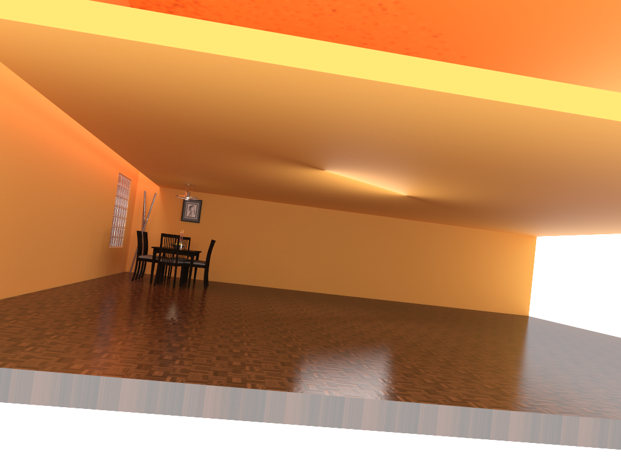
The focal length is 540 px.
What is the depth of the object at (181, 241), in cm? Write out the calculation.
Edges: (182, 230), (181, 250)
Physical size ≈ 32.3 cm
Size in pixels = √((182 - 181)² + (250 - 230)²) = 20 px
Distance = focal length · physical size / size in pixels = 540 · 32.3 / 20 = 872.1 cm
